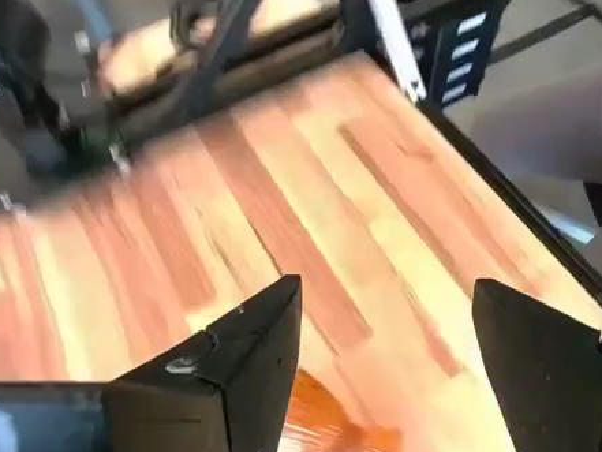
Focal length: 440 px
Query: How far does the point at <463, 220> lie from the point of view of this shot?
[a] 245 millimeters
[b] 83 millimeters
[c] 421 millimeters
[d] 142 millimeters
Result: c
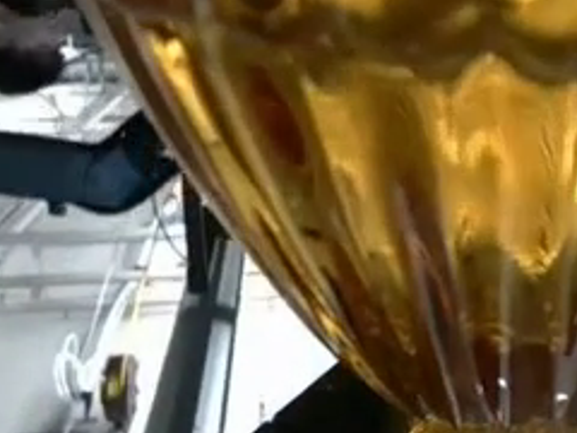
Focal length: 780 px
Query: How far does the point at <453, 362> lie from the point of view of this shot?
[a] 139 millimeters
[b] 70 millimeters
Result: b
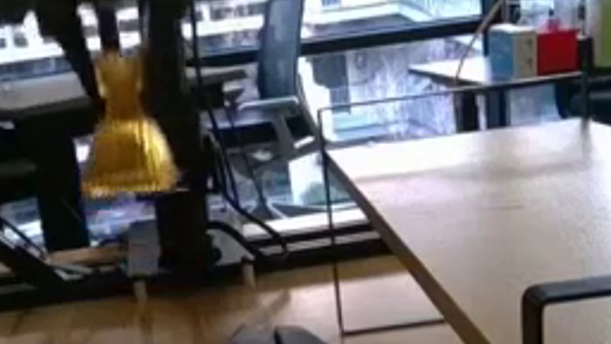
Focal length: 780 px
Query: How far does the point at <289, 53> lie from the point of view of this shot?
[a] 5434 millimeters
[b] 3494 millimeters
[c] 8451 millimeters
[d] 13143 millimeters
Result: b
